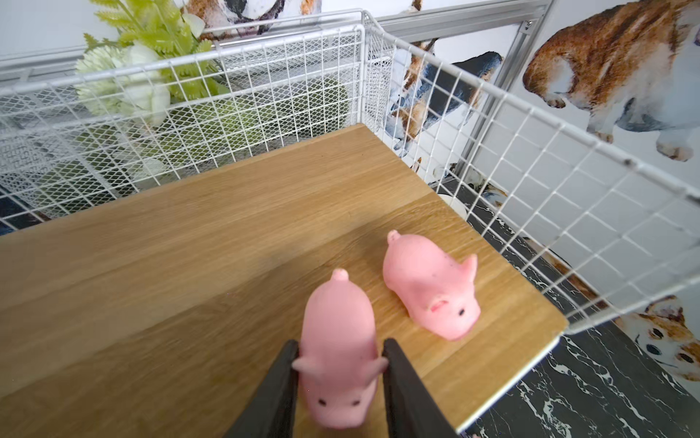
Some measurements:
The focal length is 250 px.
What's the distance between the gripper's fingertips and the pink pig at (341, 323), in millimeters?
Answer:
approximately 24 mm
